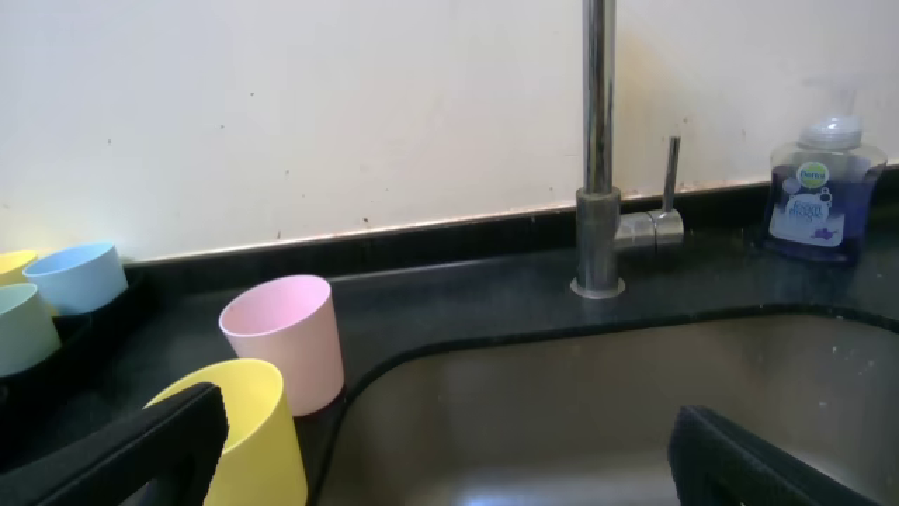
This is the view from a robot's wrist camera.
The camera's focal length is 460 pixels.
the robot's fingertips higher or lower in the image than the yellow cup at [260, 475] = higher
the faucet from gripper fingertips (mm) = 334
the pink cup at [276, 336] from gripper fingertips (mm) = 229
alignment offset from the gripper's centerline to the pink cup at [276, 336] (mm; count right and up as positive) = -114, -110
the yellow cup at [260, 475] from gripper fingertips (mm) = 172
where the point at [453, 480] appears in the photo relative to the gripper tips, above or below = below
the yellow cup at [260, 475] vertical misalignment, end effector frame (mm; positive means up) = -124
